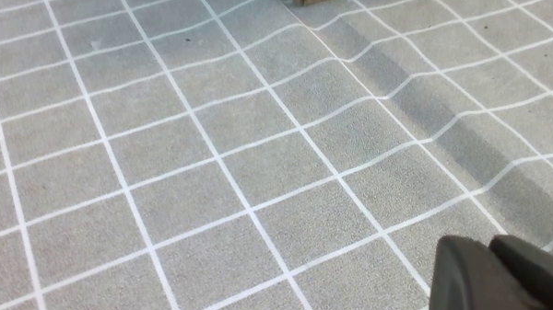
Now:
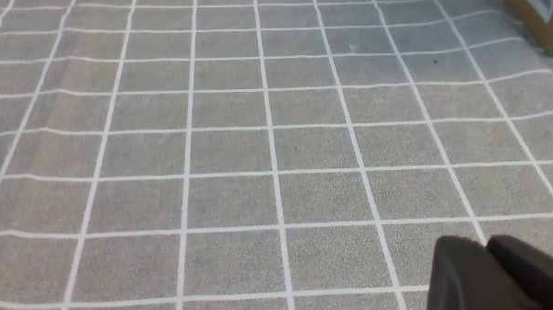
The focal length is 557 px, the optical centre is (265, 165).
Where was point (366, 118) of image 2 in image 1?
[122, 125]
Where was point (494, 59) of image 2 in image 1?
[245, 23]
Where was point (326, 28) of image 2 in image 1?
[62, 28]
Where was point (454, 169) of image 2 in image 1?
[223, 159]
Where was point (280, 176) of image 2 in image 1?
[29, 228]
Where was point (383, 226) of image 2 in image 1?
[157, 251]
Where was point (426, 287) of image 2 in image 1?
[211, 308]
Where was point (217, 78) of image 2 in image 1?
out of view
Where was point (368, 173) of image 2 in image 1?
[132, 192]
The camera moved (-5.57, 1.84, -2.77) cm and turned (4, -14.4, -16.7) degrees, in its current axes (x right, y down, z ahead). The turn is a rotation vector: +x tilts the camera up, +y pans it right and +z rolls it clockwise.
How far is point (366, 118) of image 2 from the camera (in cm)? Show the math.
Same point in image 1: (122, 125)
Lens distortion: small
Without the rotation = (122, 125) rotated by (-4, 14.4, 16.7) degrees = (275, 146)
Shift in x = 275 - 366 = -91 px
Pixels from centre = 275 - 265 = 10 px
Depth = (focal length * move right - pixels from centre * move ahead) / shift = (557 * (-5.57) - 10 * (-2.77)) / (-91) = (-3102.49 - (-27.7)) / (-91) = -3074.79 / (-91) = 33.8 cm
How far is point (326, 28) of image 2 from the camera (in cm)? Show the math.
Same point in image 1: (62, 28)
Lens distortion: small
Without the rotation = (62, 28) rotated by (-4, 14.4, 16.7) degrees = (249, 44)
Shift in x = 249 - 326 = -77 px
Pixels from centre = 249 - 265 = -16 px
Depth = (focal length * move right - pixels from centre * move ahead) / shift = (557 * (-5.57) - (-16) * (-2.77)) / (-77) = (-3102.49 - 44.32) / (-77) = -3146.81 / (-77) = 40.9 cm
